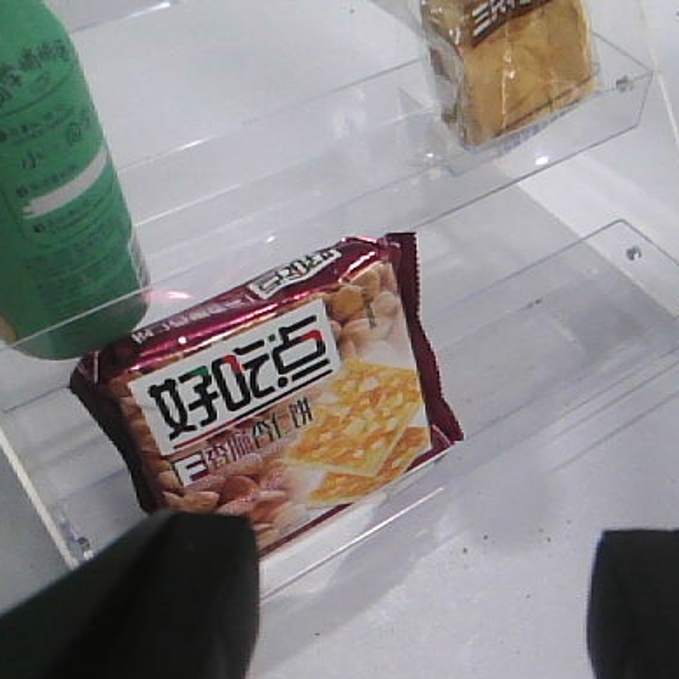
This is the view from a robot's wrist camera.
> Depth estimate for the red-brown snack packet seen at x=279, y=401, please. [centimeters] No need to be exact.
35 centimeters
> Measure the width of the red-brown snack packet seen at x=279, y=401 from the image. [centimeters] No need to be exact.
14 centimeters
